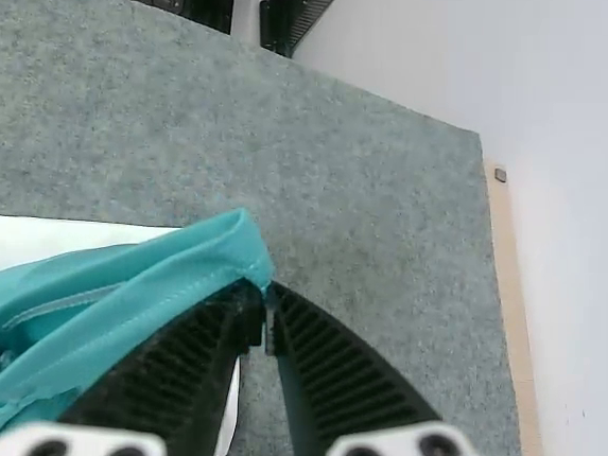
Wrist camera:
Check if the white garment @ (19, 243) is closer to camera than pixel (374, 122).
Yep
